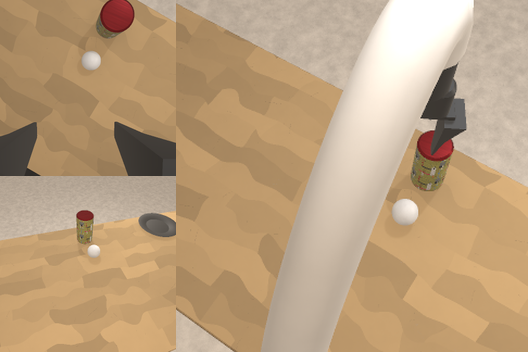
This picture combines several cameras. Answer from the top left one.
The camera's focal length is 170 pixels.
Q: up/down in my cam frame to face the can at column 115, row 17
A: Nudge it up.
Q: hand lined up w/ the ball at column 91, row 60 to within 4.9 cm?
A: nope
Q: How far forward along the approach axis does the ball at column 91, row 60 sit relative to the gripper's fingertips?
A: 27.3 cm in the pointing direction.
Q: To get my fingers lined up with the can at column 115, row 17, which way and how far do I move sideways?
A: 7.7 cm right, approximately.
